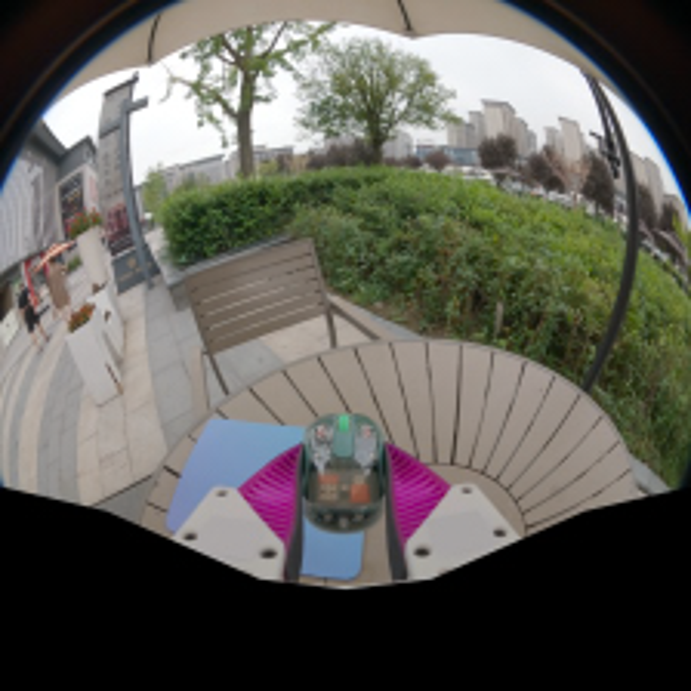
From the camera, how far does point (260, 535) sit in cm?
7.1

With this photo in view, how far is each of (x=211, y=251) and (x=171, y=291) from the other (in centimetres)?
72.1

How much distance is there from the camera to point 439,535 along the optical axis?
7.0 cm

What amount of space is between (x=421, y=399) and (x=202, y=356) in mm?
714

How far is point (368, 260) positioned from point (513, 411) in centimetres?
207.2

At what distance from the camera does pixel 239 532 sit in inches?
2.77

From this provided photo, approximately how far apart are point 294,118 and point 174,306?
4763mm

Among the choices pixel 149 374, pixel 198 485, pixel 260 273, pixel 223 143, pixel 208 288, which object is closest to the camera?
pixel 198 485

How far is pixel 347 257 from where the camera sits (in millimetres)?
2263

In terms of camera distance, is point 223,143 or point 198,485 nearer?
point 198,485

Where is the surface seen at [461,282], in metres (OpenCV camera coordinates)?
(0.765, -0.413, 1.648)

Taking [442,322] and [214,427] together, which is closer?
[214,427]

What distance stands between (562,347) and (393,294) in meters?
1.401

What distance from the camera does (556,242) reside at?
1.282 m

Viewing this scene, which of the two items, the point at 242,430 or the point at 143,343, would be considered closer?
the point at 242,430

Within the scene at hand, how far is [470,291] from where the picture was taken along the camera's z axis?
1.633 m

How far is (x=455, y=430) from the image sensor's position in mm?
361

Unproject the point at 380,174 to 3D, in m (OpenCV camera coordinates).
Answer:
(0.490, -2.377, 3.212)

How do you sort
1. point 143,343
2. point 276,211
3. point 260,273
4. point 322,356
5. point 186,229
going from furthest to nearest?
point 276,211 > point 186,229 > point 143,343 > point 260,273 > point 322,356

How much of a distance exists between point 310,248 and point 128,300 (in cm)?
393.7

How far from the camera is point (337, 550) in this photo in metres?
0.233

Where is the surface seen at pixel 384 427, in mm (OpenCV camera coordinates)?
(56, 121, 382)

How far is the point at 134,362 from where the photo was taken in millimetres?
1819
